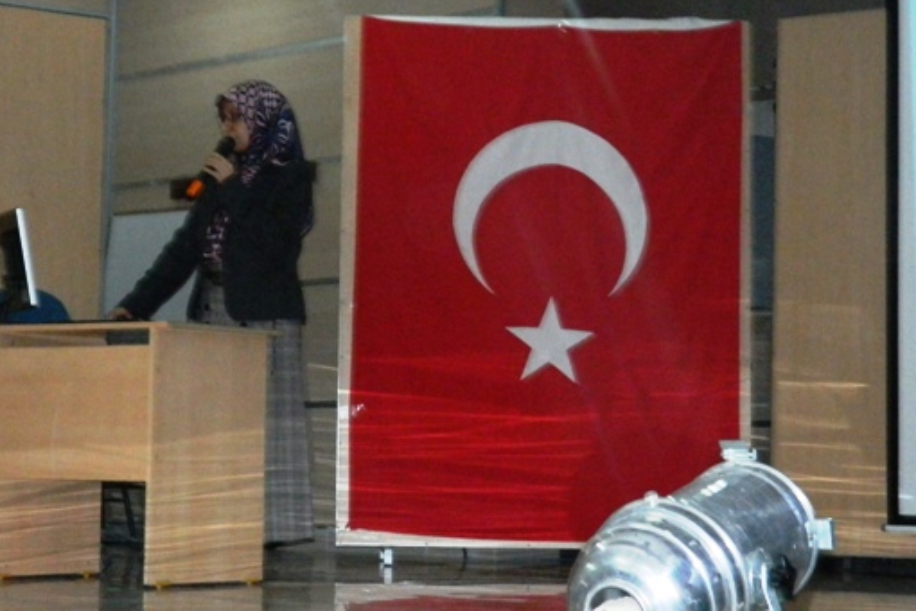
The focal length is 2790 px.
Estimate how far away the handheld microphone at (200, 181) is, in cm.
903.0
